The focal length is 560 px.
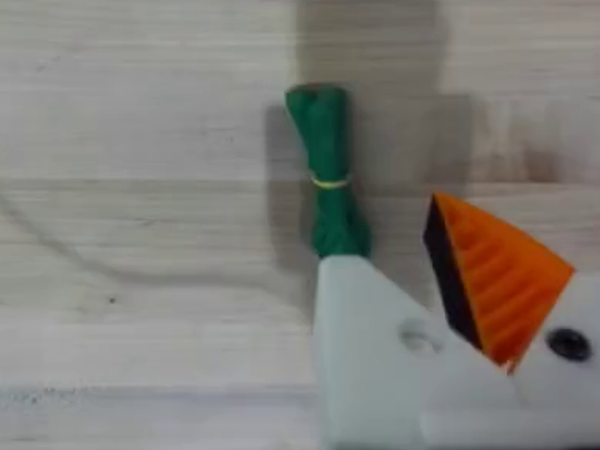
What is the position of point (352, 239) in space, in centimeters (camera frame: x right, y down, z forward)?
(2.8, 0.8, 30.1)

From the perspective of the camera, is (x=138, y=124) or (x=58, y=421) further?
(x=58, y=421)

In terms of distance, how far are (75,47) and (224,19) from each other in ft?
0.249

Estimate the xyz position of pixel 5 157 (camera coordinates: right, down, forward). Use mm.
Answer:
(-156, -36, 296)

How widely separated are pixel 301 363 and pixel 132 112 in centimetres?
17.5

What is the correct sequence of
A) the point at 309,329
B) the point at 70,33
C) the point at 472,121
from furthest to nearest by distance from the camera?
the point at 309,329 → the point at 472,121 → the point at 70,33

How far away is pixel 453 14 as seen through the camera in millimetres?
287

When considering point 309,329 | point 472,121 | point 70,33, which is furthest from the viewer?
point 309,329

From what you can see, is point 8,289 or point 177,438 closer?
point 8,289

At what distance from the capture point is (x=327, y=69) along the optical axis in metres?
0.292

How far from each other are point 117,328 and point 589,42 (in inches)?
11.93

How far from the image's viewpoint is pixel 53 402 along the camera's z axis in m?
0.342

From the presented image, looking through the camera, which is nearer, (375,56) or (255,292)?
(375,56)

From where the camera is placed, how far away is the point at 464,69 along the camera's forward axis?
0.296m

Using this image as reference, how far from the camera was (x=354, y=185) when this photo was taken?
31.1 centimetres

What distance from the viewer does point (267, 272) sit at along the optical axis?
0.325 metres

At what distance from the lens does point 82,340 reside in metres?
0.331

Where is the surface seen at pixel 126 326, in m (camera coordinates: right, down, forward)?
(-0.102, 0.059, 0.330)

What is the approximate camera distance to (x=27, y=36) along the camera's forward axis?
27.8 cm

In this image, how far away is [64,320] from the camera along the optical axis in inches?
12.86

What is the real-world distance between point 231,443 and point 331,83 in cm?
22.8

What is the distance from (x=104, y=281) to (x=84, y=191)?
0.175 feet

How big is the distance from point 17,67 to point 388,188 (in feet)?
0.666
